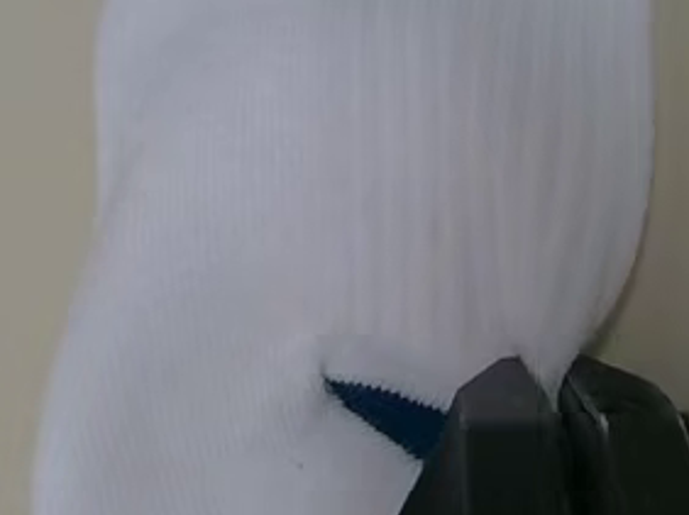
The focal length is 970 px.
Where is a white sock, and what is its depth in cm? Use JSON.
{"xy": [375, 74], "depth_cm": 10.0}
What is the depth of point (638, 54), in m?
0.10
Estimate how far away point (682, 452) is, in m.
0.07
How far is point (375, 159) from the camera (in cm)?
9.9
